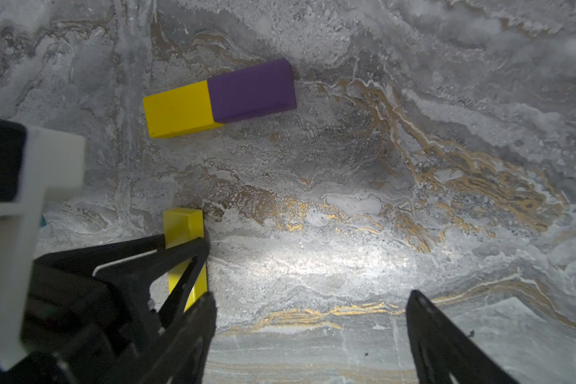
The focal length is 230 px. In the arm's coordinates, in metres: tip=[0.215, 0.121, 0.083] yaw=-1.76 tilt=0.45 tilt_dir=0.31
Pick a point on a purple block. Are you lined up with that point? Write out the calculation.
Purple block: at (251, 91)
Where the gripper would land: (338, 239)
Error right in the image ≈ -0.059 m
Error up in the image ≈ 0.099 m
Image right, in the arm's axes = (cos(yaw), sin(yaw)) = (cos(-1.76), sin(-1.76)) = (-0.188, -0.982)
Image up, in the arm's axes = (-sin(yaw), cos(yaw)) = (0.982, -0.188)
Move = error right × image right + error up × image up = -0.059 × (-0.188, -0.982) + 0.099 × (0.982, -0.188) = (0.108, 0.039) m
Target = tip + move = (0.215, 0.121) + (0.108, 0.039) = (0.323, 0.160) m
Distance to move = √(0.108² + 0.039²) = 0.115 m
Lined up (within 0.02 m)? 0.115 ≥ 0.02, so no
